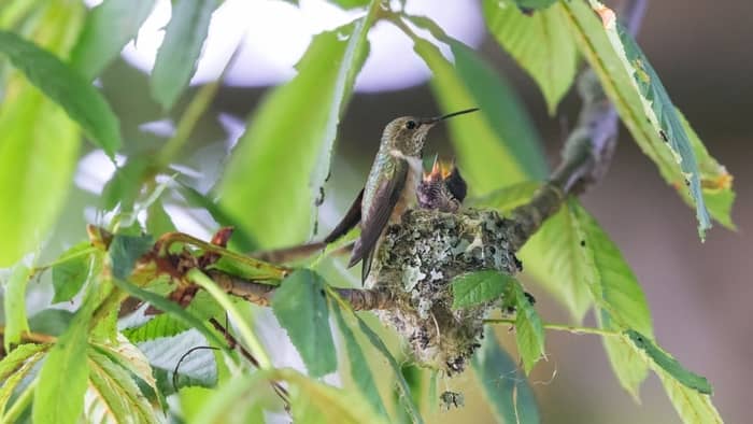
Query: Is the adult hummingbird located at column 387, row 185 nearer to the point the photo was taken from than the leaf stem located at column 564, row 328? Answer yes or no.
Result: No
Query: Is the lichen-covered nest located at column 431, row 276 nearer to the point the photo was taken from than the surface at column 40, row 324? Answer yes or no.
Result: No
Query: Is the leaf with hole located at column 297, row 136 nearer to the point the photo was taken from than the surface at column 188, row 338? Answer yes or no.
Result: No
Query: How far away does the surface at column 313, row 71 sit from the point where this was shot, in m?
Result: 0.510 m
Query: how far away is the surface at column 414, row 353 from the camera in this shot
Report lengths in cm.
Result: 48.0 cm
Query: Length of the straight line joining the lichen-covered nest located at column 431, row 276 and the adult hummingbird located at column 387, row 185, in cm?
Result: 3.4 cm
